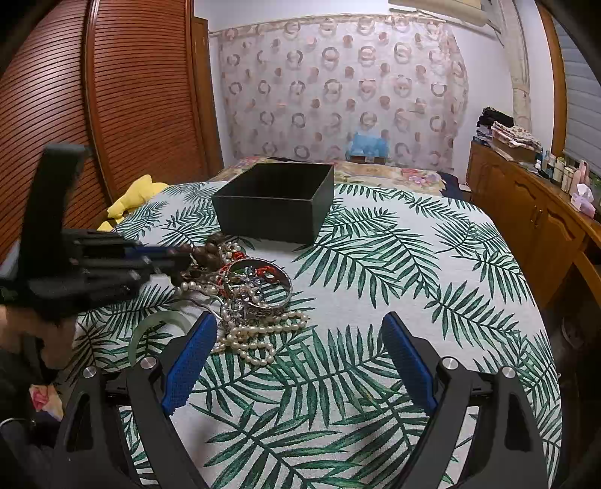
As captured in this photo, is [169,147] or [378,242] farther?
[169,147]

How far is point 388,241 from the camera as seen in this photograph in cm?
26.1

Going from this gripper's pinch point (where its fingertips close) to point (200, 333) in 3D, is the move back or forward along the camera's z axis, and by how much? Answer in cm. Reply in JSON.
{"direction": "back", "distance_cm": 3.9}

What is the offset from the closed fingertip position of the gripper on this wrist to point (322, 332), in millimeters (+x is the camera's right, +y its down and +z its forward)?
(17, 25, 46)

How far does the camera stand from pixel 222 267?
8.72 inches

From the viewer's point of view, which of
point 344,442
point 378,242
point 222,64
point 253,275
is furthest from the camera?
point 222,64

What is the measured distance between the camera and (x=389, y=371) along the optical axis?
142mm

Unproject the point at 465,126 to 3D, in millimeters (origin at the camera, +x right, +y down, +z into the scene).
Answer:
(1490, -1146, 1440)

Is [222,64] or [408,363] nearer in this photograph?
[408,363]

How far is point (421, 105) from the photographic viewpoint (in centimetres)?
147.5

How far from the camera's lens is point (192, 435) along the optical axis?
10.9cm

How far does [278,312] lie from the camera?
0.19 m

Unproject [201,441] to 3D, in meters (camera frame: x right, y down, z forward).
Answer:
(-0.065, 0.125, 0.106)

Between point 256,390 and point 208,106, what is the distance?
2.48 m

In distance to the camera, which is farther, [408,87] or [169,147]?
[408,87]

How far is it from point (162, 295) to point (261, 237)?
0.14 metres

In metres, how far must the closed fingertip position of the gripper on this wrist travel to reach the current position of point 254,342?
0.07

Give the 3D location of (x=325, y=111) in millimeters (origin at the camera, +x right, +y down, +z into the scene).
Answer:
(231, -1279, 1787)

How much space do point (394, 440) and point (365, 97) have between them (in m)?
2.18

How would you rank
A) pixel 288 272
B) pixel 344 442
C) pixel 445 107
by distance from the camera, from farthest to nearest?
1. pixel 445 107
2. pixel 288 272
3. pixel 344 442

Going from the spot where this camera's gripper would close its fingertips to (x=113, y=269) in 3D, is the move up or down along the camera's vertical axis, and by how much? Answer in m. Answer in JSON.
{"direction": "up", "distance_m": 0.026}

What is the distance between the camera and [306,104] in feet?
5.86

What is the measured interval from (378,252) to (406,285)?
0.179 ft

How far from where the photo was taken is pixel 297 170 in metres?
0.34

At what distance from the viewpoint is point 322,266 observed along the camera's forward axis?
23.6cm

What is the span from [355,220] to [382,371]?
0.21 m

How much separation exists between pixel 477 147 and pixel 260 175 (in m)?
2.06
